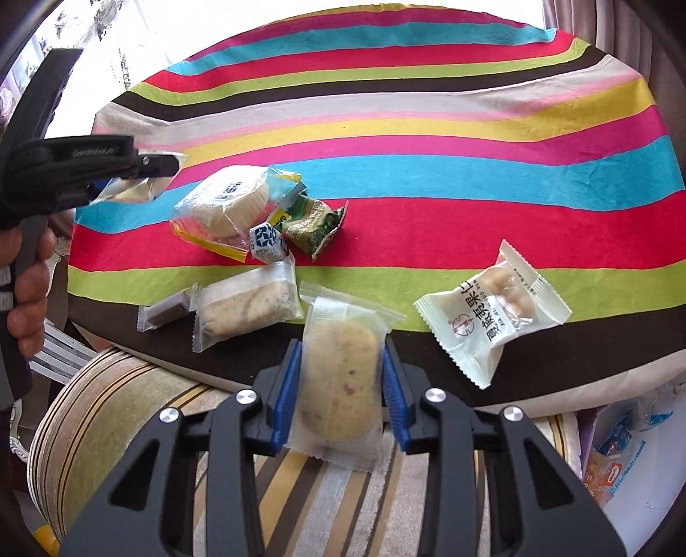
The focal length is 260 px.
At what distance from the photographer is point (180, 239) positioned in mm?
235

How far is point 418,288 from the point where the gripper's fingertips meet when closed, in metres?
0.07

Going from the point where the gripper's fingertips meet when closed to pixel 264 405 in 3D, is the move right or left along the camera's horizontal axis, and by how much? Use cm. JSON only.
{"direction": "left", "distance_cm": 2.6}

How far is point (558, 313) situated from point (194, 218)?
252mm

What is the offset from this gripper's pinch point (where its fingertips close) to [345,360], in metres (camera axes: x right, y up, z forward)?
(0.000, 0.003, -0.020)

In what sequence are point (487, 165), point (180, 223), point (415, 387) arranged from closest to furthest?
point (415, 387), point (180, 223), point (487, 165)

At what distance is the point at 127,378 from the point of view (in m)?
0.15

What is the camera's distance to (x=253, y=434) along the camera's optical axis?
0.06 meters

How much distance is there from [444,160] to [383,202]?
86mm

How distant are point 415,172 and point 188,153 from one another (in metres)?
0.34

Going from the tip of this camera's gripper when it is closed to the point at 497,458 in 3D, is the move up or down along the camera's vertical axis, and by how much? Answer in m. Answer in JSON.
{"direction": "down", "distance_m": 0.017}

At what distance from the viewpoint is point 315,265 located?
0.18m

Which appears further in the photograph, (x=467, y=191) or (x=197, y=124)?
(x=197, y=124)

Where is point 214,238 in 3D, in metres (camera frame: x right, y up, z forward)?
(-0.096, 0.033, 0.180)

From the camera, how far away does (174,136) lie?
344mm

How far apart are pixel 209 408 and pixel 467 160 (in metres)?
0.30

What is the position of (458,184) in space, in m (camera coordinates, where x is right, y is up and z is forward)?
(0.100, 0.084, 0.202)

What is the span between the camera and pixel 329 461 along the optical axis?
0.10 metres

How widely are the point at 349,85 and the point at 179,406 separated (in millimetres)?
448

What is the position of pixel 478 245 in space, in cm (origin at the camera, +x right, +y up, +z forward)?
(9.7, 2.6, 17.0)

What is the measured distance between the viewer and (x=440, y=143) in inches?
9.34

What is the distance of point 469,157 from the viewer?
22.0cm

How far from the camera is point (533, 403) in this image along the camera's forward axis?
0.11 m

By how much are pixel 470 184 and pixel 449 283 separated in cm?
10.5

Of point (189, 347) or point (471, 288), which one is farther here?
point (189, 347)

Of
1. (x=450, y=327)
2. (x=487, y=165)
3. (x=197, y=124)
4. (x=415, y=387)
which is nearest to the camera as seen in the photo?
(x=415, y=387)

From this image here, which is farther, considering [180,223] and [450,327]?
[180,223]
